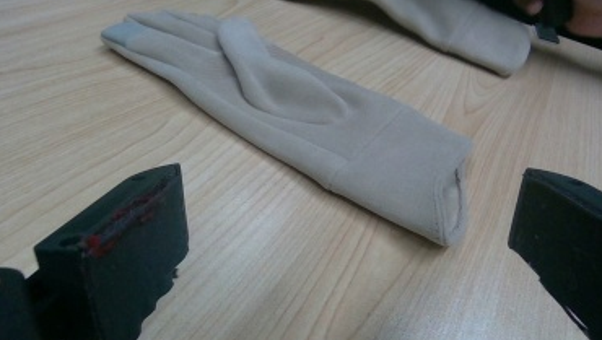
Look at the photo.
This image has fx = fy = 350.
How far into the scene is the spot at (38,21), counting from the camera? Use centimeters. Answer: 24.9 centimeters
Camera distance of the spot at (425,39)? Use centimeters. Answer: 30.6 centimeters
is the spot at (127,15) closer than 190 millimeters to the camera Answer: no
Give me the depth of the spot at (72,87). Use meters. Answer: 0.202 meters
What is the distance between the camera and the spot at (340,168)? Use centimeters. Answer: 17.3 centimeters
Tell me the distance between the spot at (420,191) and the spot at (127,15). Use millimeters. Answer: 233 millimeters
